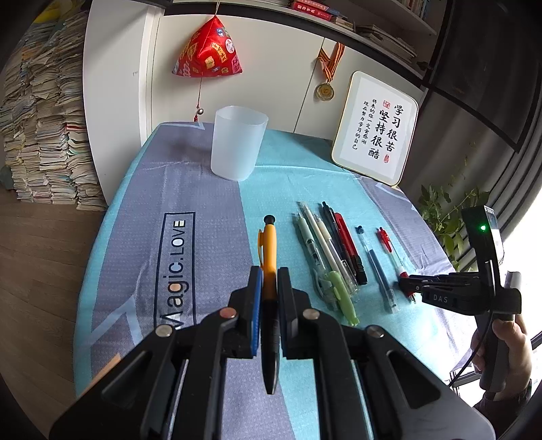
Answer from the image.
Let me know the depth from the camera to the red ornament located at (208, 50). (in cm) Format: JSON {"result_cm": 34.6}
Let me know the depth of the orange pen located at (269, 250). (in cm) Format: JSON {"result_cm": 12.7}
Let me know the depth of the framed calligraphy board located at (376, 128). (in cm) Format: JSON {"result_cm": 39.6}
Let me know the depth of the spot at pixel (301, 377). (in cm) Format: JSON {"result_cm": 14.3}
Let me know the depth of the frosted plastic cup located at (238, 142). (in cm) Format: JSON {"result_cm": 26.1}
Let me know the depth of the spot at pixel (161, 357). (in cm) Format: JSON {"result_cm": 4.8}
